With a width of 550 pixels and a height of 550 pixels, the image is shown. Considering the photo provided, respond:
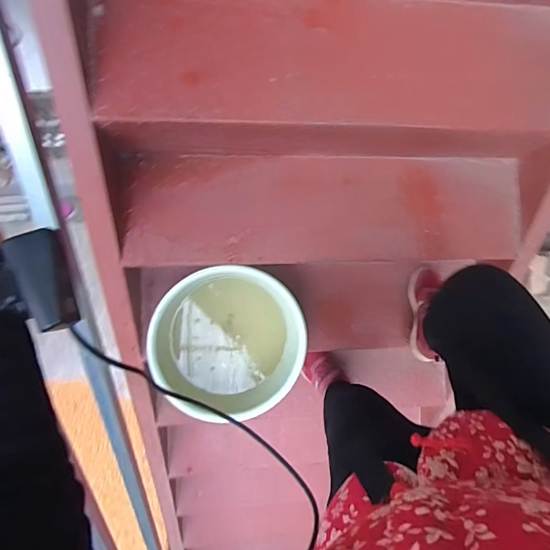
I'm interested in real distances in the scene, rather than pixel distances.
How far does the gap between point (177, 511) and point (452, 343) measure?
139.0cm

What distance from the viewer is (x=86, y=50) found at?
23.52 inches

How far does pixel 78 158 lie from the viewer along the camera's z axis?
669mm

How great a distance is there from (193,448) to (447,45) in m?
1.412

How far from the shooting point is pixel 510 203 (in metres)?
0.878

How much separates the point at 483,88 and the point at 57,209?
0.748m

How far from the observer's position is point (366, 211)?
883mm

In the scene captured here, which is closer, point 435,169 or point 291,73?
point 291,73

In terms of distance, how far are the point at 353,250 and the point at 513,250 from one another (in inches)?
14.75

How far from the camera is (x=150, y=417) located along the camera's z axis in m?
1.152

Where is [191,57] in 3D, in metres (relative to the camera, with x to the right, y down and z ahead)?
(-0.138, -0.366, 0.636)

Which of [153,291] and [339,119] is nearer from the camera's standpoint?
[339,119]

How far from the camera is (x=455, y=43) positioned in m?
0.669

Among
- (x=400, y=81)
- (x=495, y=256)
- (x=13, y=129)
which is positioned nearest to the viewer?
(x=13, y=129)

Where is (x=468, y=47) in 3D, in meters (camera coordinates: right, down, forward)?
(0.358, -0.421, 0.674)

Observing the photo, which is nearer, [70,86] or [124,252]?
[70,86]

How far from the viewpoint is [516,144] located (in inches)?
29.49

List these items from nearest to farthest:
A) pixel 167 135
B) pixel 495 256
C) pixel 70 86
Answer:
pixel 70 86, pixel 167 135, pixel 495 256

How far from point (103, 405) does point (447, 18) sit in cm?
96.4

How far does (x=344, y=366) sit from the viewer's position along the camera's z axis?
1.286 metres

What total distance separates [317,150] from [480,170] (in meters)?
0.373

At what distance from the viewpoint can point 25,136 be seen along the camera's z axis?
459mm

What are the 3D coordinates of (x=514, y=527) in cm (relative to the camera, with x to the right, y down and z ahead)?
(10.9, 11.2, 18.5)
